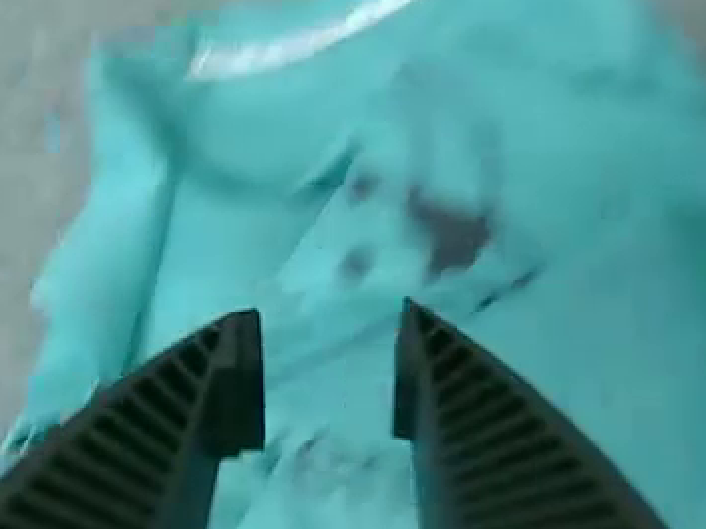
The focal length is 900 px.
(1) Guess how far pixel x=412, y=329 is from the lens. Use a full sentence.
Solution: From where the picture was taken, pixel x=412, y=329 is about 5.1 in away.
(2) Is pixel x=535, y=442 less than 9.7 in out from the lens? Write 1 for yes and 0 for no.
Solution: 1
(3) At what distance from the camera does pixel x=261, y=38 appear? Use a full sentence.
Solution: From the viewpoint of this photo, pixel x=261, y=38 is 13.5 in away.
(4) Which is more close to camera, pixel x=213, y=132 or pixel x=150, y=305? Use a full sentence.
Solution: Comparing how far pixel x=213, y=132 and pixel x=150, y=305 are from the camera, the nearer is pixel x=150, y=305.
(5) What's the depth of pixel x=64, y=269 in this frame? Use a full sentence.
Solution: The z-distance from the camera to pixel x=64, y=269 is 11.2 in.
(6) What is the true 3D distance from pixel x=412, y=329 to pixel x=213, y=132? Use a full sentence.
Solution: The distance separating pixel x=412, y=329 and pixel x=213, y=132 is roughly 8.7 in.
